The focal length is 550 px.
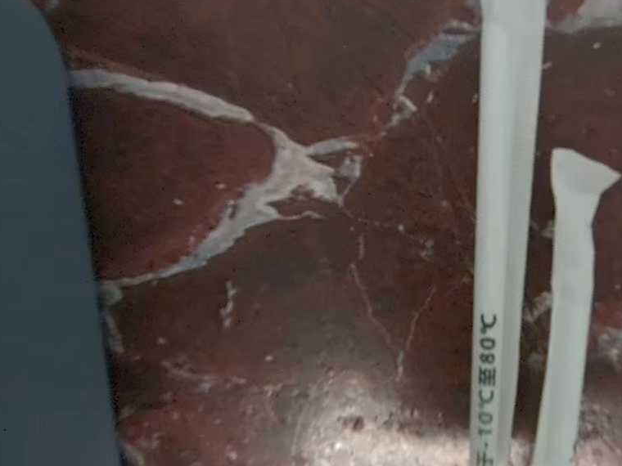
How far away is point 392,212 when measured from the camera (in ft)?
0.37

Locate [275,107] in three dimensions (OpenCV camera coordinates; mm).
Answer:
(-6, -23, 117)

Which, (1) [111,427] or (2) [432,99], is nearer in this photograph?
(2) [432,99]

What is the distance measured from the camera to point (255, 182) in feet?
0.40

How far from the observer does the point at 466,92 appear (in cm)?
10.4

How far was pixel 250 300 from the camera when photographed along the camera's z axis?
0.13 metres

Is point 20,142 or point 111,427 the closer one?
point 20,142

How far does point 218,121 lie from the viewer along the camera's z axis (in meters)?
0.12

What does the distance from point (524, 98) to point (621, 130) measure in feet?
0.07

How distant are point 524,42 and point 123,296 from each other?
3.79 inches

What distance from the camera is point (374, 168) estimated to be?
0.11 meters

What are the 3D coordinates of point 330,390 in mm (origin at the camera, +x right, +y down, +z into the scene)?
(5, 32, 124)

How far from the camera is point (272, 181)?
12.0 cm

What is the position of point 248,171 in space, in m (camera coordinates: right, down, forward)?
(-0.011, -0.012, 0.121)

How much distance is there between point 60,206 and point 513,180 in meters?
0.08

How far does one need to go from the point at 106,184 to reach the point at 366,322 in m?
0.06

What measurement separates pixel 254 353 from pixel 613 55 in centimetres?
9.4

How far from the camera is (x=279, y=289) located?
12.3 centimetres

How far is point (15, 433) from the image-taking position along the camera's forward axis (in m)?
0.11

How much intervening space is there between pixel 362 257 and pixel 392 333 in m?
0.02

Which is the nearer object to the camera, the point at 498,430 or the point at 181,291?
the point at 498,430
